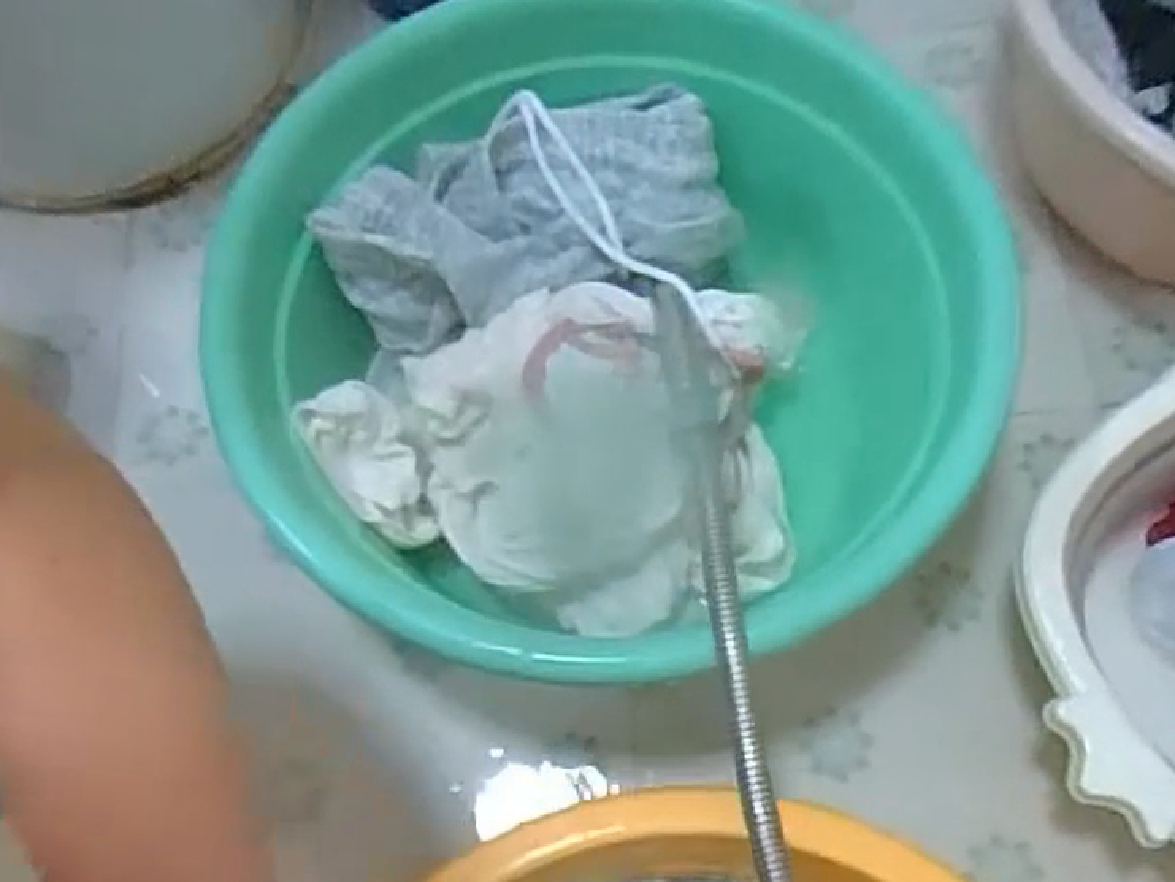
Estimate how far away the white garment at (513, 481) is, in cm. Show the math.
Opposite edges: (314, 458), (777, 458)
True size ≈ 25.0 cm
Size in the image = 777 - 314 = 463 px
Focal length ≈ 1090 px
Distance = focal length * true size / size in the image = 1090 * 25.0 / 463 = 58.9 cm
